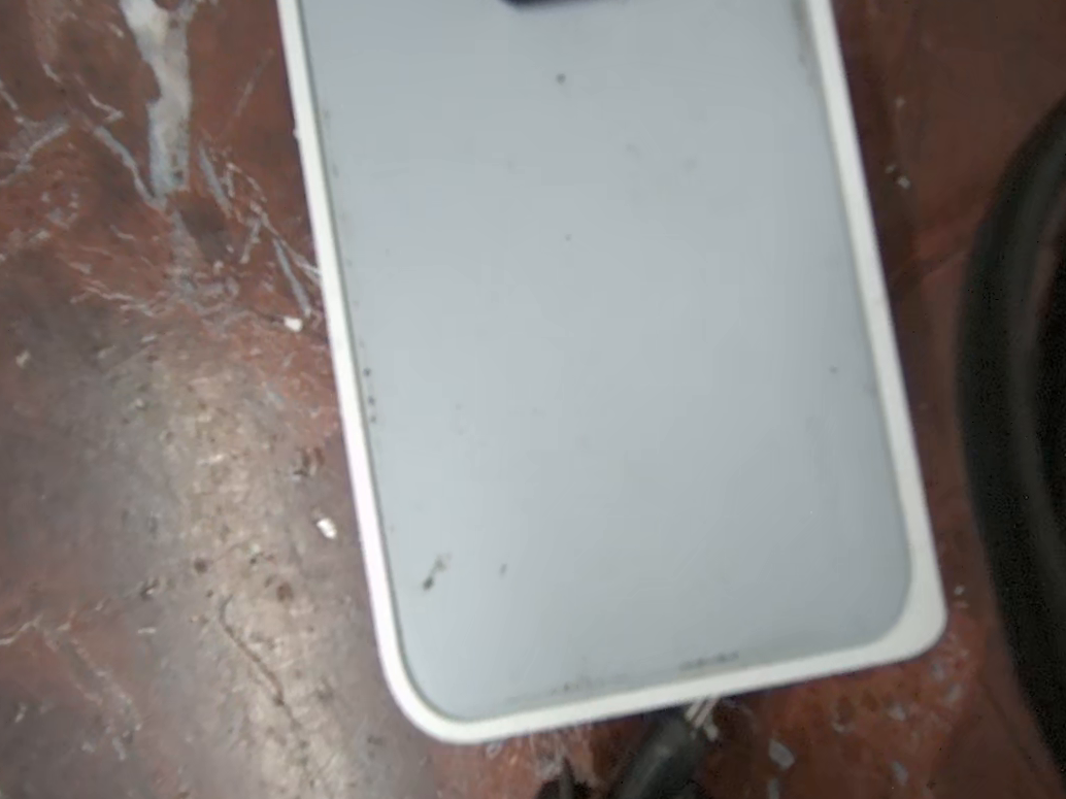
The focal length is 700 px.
Input: Which is at a greater distance from the camera, the red-brown marbled table seen at x=25, y=487 or the white box seen at x=592, y=303?
Output: the red-brown marbled table
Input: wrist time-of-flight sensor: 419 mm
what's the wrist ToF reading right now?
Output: The wrist ToF sensor reads 419 mm.
Input: For the white box seen at x=592, y=303, is its width over 10 cm?
Output: no
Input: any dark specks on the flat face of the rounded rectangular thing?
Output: Yes, there are a few dark specks on it.
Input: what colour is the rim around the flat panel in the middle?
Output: The rim is white.
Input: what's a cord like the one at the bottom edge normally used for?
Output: carrying power or signals
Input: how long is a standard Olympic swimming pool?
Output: 50 metres
